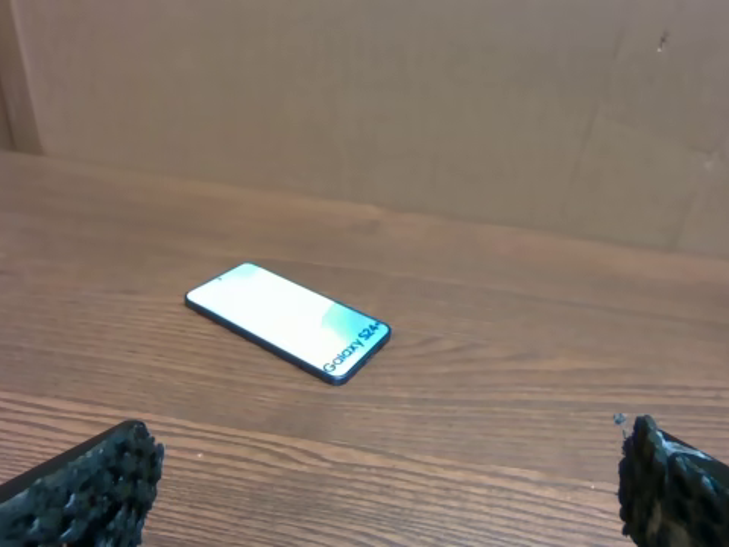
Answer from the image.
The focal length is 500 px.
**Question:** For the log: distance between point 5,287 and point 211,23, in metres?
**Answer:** Roughly 0.348 metres.

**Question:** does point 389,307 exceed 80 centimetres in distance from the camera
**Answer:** nope

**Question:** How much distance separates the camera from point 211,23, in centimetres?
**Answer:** I'd say 56.3 centimetres.

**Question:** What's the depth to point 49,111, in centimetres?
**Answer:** It's about 64.5 centimetres away.

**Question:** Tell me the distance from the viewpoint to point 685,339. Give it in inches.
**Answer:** The camera is 16.9 inches from point 685,339.

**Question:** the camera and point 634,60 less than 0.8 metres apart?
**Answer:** yep

